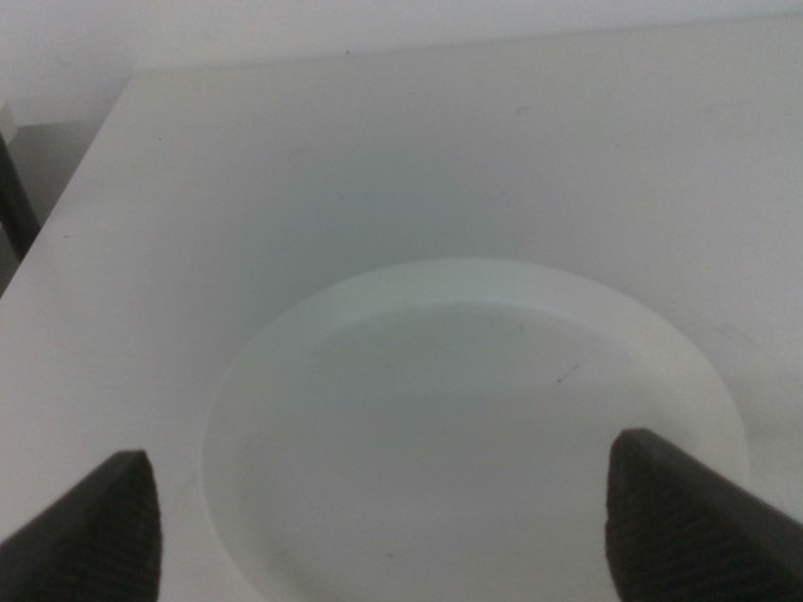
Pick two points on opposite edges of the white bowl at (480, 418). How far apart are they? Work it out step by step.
Actual span ~ 18.5 cm
Edge pixels: (209, 430), (741, 430)
Span in the image = 741 - 209 = 532 px
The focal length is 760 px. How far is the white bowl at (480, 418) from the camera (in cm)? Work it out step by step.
Distance from the camera = focal length * actual span / span in the image = 760 * 18.5 / 532 = 26.4 cm
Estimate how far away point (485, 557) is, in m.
0.24
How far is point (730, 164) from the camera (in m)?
0.42
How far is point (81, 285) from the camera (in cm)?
39.3
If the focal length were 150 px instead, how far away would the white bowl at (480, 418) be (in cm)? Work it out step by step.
Distance from the camera = focal length * actual span / span in the image = 150 * 18.5 / 532 = 5.2 cm
